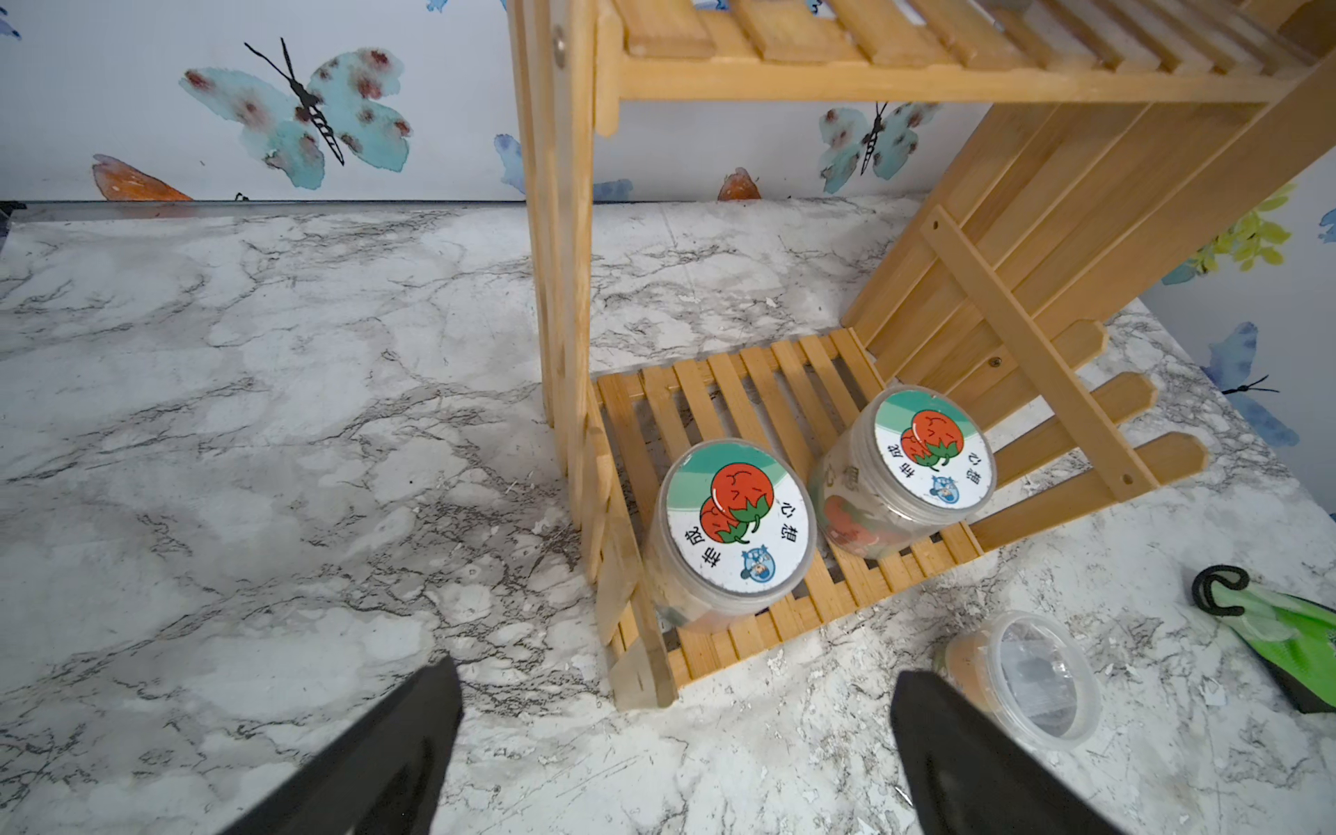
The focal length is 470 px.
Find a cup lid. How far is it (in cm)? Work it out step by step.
Pixel: (735, 499)
Endpoints: (727, 440), (751, 595)
Size in the image = sqrt((751 - 727)**2 + (595 - 440)**2) = 157 px
True size ~ 7.5 cm
Depth = focal length * true size / size in the image = 470 * 7.5 / 157 = 22.5 cm
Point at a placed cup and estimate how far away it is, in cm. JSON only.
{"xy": [1018, 668], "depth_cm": 27.9}
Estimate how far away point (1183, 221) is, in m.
0.26
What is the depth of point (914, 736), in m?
0.09
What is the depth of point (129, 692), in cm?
24.2
